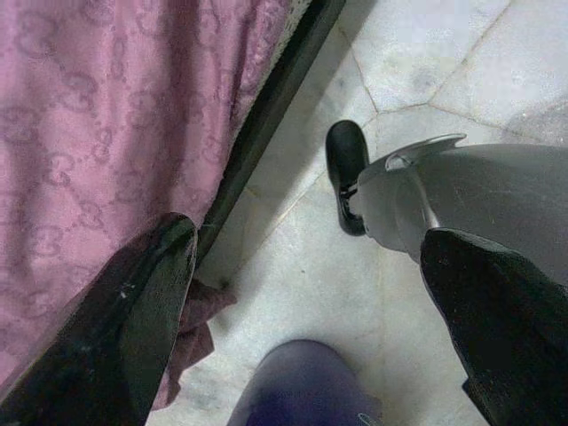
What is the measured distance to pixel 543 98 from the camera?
1.817ft

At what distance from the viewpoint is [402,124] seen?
57.6 cm

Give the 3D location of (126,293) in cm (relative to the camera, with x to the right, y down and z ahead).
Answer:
(-2.8, 1.4, 6.4)

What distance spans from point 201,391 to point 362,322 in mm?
337

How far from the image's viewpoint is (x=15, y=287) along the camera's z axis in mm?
160

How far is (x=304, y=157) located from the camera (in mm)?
590

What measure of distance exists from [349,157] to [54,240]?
46.3cm

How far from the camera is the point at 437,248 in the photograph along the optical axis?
0.316 ft

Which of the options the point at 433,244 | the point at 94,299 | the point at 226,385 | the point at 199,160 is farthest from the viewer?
the point at 226,385

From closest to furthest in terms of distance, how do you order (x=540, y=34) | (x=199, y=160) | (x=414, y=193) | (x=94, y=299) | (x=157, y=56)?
(x=94, y=299), (x=157, y=56), (x=199, y=160), (x=414, y=193), (x=540, y=34)

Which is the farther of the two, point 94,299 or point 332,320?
point 332,320

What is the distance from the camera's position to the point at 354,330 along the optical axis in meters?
0.649

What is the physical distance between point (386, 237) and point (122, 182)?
20.8 centimetres

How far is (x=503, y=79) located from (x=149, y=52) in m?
0.586

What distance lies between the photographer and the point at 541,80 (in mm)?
547

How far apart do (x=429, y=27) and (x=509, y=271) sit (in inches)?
22.72

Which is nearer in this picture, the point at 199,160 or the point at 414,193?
the point at 199,160

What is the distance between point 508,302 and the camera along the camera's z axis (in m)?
0.068

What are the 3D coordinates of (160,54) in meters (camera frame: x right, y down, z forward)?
(-0.047, -0.060, 0.136)

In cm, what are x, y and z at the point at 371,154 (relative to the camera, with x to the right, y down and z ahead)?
(14.1, -9.6, 58.8)

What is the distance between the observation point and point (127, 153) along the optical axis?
0.147 meters

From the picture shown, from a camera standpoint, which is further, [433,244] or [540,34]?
[540,34]

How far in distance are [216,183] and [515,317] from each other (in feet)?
0.505
